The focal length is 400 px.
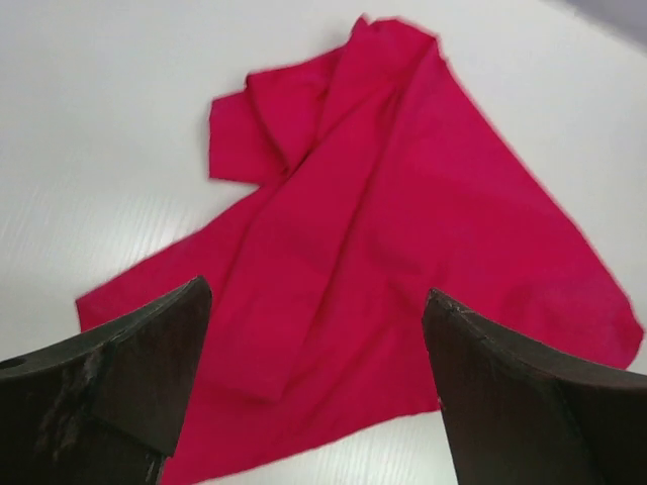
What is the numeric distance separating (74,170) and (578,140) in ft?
1.722

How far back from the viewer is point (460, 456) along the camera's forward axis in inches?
4.26

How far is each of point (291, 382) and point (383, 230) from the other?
150 millimetres

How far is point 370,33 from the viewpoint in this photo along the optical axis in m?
0.365

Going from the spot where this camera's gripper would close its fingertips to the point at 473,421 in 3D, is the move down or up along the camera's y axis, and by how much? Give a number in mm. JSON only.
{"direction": "down", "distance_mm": 25}

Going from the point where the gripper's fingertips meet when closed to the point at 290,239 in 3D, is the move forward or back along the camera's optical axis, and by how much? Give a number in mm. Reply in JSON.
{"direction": "forward", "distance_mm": 185}

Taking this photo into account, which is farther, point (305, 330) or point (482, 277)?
point (482, 277)

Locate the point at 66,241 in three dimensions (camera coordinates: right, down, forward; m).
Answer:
(-0.199, -0.004, 0.300)

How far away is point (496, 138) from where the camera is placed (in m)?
0.414

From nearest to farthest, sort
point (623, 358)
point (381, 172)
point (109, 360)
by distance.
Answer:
point (109, 360) < point (381, 172) < point (623, 358)

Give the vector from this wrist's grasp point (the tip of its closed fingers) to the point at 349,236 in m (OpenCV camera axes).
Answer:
(0.026, -0.028, 0.187)

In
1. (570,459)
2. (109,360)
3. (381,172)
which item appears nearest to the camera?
(570,459)

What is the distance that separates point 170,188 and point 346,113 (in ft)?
0.552

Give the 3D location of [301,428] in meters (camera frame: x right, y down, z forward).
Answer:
(-0.020, 0.148, 0.320)

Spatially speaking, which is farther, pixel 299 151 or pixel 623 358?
pixel 623 358

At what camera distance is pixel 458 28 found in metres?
0.438

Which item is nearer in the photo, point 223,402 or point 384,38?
point 223,402

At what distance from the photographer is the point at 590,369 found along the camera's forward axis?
74 mm

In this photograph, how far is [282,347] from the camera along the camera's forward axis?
32.1 cm

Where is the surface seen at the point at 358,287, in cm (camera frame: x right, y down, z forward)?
(2.8, 3.5, 35.1)

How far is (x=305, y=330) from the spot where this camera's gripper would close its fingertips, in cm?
18.7

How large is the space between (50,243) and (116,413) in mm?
264

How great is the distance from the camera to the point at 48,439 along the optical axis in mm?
70

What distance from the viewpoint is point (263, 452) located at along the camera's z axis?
31.1cm

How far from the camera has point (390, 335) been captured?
1.159 feet

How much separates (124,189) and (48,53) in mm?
128

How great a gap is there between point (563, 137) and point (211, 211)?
15.93 inches
